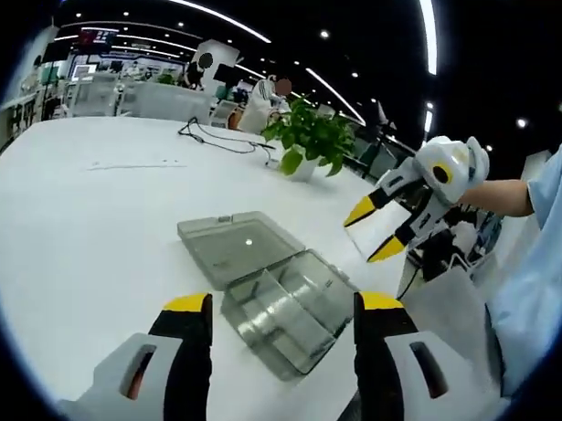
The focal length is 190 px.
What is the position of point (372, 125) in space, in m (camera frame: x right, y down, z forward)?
(1.049, -0.976, 1.885)

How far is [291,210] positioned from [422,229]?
1.103 feet

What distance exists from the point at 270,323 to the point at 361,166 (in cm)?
215.2

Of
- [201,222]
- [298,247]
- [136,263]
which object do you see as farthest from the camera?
[298,247]

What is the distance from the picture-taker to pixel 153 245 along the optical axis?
217 mm

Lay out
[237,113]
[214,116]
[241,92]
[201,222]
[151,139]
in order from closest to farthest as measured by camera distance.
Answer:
[201,222]
[151,139]
[214,116]
[237,113]
[241,92]

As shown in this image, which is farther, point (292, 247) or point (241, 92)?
point (241, 92)

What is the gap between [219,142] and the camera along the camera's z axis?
2.528 ft

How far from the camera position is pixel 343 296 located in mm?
251

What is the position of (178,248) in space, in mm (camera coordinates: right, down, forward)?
(-141, 53, 236)

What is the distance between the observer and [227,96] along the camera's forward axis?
10.639 feet

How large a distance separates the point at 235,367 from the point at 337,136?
694 millimetres

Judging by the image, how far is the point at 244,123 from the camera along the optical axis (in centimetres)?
158.3

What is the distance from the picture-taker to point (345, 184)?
1122 mm

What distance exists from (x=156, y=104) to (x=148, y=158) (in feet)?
2.237

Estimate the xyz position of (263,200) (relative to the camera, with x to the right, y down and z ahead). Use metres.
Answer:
(-0.042, -0.025, 0.471)

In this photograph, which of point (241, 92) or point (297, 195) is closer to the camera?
point (297, 195)

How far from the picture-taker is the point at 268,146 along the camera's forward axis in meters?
1.051

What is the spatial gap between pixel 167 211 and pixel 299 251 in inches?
8.98

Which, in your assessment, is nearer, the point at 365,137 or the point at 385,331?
the point at 385,331

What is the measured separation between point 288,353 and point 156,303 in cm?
15.3

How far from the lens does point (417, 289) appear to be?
31.6cm

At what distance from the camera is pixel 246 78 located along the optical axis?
14.282 feet
